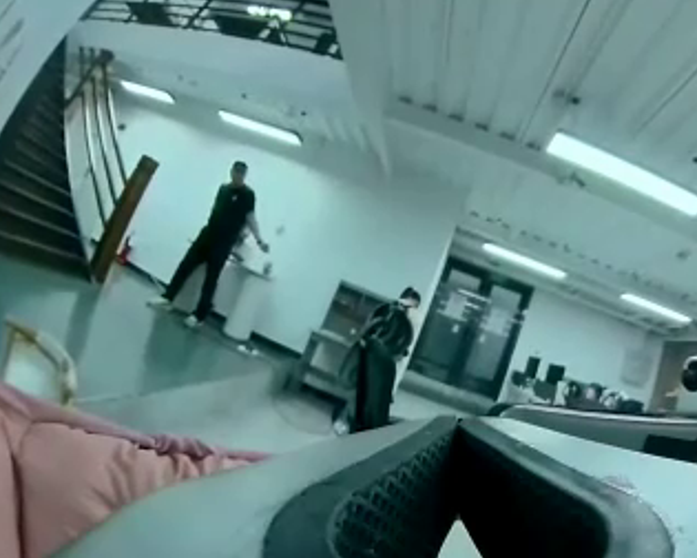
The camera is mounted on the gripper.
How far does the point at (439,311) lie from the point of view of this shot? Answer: about 4.63 meters
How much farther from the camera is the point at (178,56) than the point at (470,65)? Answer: about 1.58 meters
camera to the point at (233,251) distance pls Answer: about 3.91 meters
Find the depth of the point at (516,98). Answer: about 2.06 meters
